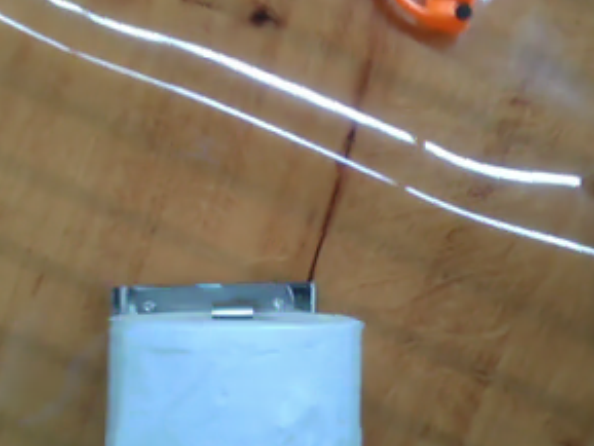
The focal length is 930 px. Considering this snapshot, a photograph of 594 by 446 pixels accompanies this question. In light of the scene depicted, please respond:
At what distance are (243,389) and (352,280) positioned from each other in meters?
0.141

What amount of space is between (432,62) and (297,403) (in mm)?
215

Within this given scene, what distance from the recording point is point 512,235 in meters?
0.484

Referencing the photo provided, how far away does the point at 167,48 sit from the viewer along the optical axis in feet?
1.558

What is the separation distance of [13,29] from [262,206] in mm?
154

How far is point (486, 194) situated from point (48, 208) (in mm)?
223

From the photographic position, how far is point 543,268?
0.484 m

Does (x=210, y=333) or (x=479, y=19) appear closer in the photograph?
(x=210, y=333)

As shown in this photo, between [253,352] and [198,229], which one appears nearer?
[253,352]

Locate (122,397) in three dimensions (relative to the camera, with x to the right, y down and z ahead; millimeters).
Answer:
(-69, 69, 362)

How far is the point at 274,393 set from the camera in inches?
13.68

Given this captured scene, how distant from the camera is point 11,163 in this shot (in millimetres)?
462

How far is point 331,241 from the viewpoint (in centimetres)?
47.5

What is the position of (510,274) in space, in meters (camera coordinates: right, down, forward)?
(0.109, 0.027, 0.482)

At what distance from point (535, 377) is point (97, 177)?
24.5 centimetres

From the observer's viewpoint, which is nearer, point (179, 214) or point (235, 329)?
point (235, 329)

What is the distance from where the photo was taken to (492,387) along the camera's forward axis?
0.477 metres

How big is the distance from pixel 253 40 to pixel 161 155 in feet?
0.248

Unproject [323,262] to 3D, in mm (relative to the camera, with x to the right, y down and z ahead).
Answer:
(14, 20, 474)

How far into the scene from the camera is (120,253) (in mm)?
464

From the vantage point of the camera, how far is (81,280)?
0.461 meters
